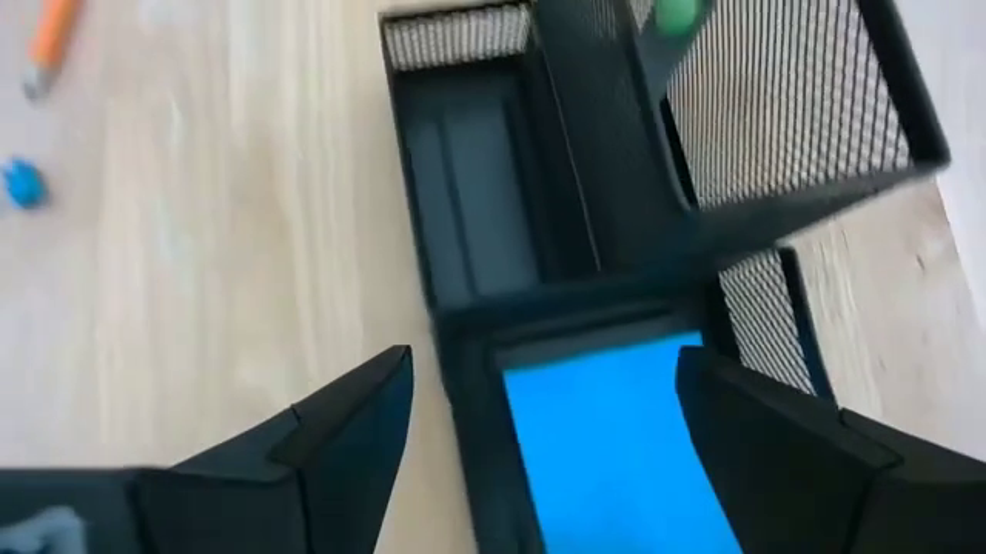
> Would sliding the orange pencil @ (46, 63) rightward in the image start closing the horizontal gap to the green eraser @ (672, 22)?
yes
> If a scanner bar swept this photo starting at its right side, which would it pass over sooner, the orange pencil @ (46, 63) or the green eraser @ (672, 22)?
the green eraser
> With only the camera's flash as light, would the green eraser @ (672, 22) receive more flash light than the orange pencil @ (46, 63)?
yes
